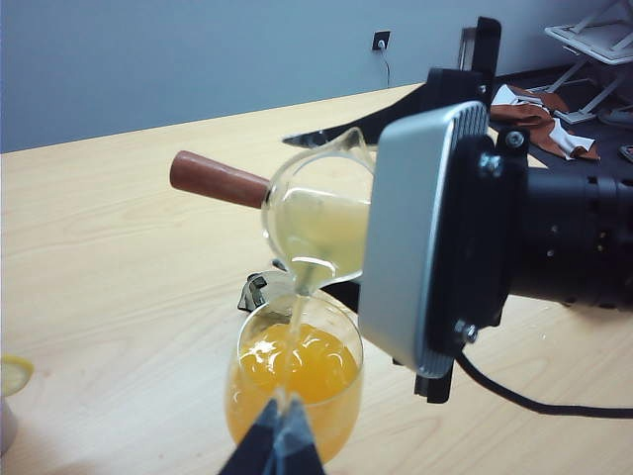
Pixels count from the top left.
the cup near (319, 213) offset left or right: Right by 0.6 cm
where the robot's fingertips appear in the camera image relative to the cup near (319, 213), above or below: Below
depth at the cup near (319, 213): 19.7 cm
